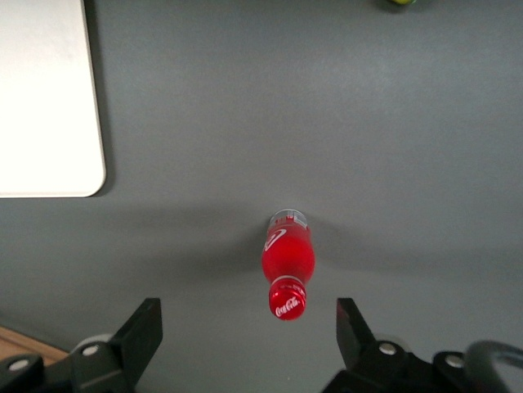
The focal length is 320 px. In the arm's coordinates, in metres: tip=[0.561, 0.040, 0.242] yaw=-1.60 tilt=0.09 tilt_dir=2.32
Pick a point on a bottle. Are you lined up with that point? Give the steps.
Bottle: at (288, 262)
Spot straight below the gripper: (271, 200)
Gap right in the picture ~ 0.021 m
Gap up in the picture ~ -0.025 m
Picture right, in the arm's axes = (cos(yaw), sin(yaw)) = (cos(-1.60), sin(-1.60)) = (-0.029, -1.000)
Picture up, in the arm's axes = (-sin(yaw), cos(yaw)) = (1.000, -0.029)
Move = gap right * picture right + gap up * picture up = 0.021 * (-0.029, -1.000) + (-0.025) * (1.000, -0.029) = (-0.026, -0.020) m
Goal = tip + move = (0.561, 0.040) + (-0.026, -0.020) = (0.535, 0.020) m
Length of the move = sqrt((-0.026)**2 + (-0.020)**2) = 0.033 m
Lined up (within 0.02 m)? 0.033 >= 0.02, so no
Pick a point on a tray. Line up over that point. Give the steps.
Tray: at (46, 98)
Spot straight below the gripper: (271, 200)
Gap right in the picture ~ -0.281 m
Gap up in the picture ~ 0.134 m
Picture right, in the arm's axes = (cos(yaw), sin(yaw)) = (cos(-1.60), sin(-1.60)) = (-0.029, -1.000)
Picture up, in the arm's axes = (-sin(yaw), cos(yaw)) = (1.000, -0.029)
Move = gap right * picture right + gap up * picture up = -0.281 * (-0.029, -1.000) + 0.134 * (1.000, -0.029) = (0.142, 0.277) m
Goal = tip + move = (0.561, 0.040) + (0.142, 0.277) = (0.703, 0.317) m
Length of the move = sqrt(0.142**2 + 0.277**2) = 0.311 m
Lined up before moving (within 0.02 m)? 0.311 >= 0.02, so no
